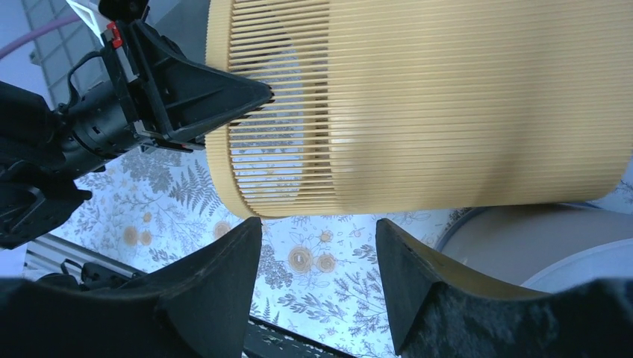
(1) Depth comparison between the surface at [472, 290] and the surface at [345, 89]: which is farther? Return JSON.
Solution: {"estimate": "surface at [345, 89]"}
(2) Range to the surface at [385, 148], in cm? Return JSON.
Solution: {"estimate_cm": 24.5}
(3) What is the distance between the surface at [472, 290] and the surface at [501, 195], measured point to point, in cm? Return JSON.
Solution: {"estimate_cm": 22.1}
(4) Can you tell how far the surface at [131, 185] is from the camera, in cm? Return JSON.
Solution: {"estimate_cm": 62.7}
